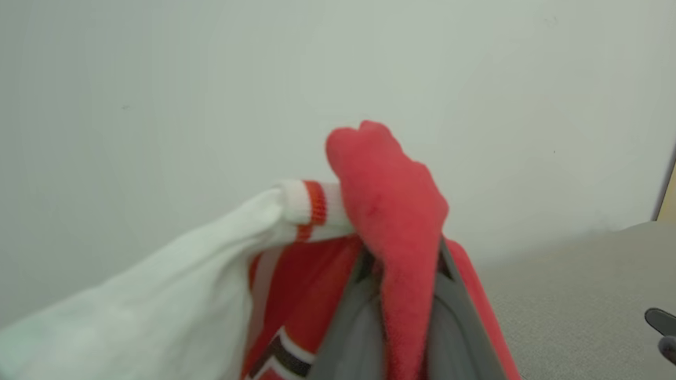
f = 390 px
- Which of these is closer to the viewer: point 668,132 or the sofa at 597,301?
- The sofa at 597,301 is closer.
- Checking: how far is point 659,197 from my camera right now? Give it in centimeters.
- Approximately 132.7 cm.
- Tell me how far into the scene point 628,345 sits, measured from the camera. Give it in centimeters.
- It's about 49.2 cm away.
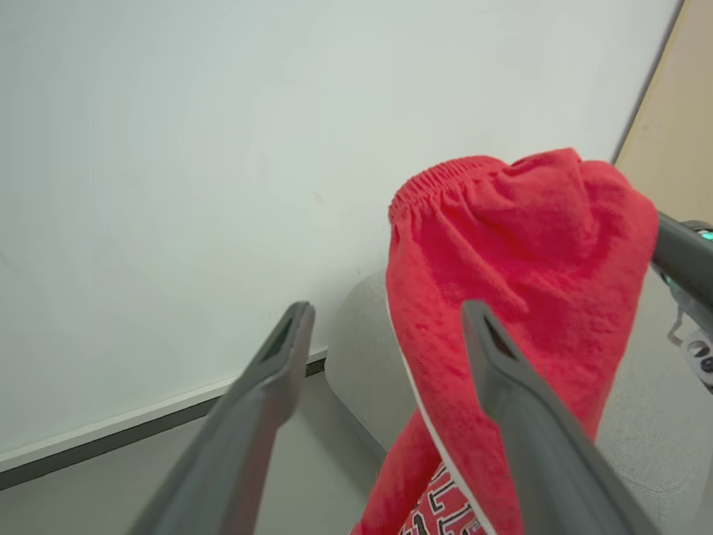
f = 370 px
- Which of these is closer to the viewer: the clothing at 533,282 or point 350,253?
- The clothing at 533,282 is closer.
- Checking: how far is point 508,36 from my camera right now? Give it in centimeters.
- Approximately 77.3 cm.
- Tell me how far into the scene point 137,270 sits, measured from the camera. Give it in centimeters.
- It's about 52.0 cm away.
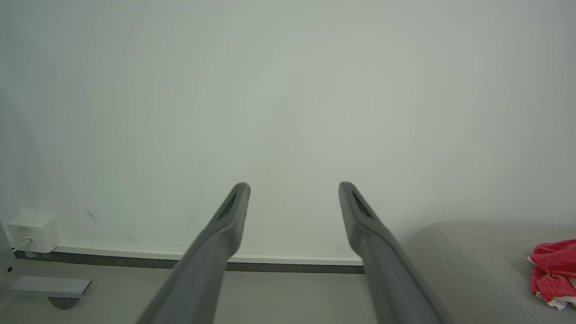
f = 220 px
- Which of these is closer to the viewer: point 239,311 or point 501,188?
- Point 239,311 is closer.
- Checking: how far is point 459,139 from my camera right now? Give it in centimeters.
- Approximately 63.9 cm.
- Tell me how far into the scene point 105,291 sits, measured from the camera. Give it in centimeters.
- It's about 54.3 cm away.
